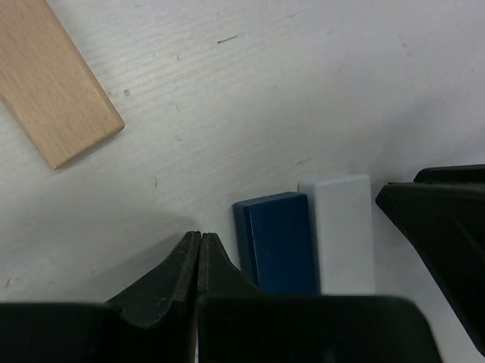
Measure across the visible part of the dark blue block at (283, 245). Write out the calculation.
Actual size ≈ 3.3 cm
Edges: (238, 252), (312, 241)
Size in the image = √((312 − 238)² + (252 − 241)²) = 75 px
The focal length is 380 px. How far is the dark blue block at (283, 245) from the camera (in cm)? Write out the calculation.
Depth = focal length × actual size / size in the image = 380 × 3.3 / 75 = 16.7 cm
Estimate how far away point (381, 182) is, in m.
0.191
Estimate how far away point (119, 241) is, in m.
0.154
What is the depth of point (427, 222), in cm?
16.4
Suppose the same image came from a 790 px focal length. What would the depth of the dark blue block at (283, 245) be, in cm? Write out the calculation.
Depth = focal length × actual size / size in the image = 790 × 3.3 / 75 = 34.8 cm
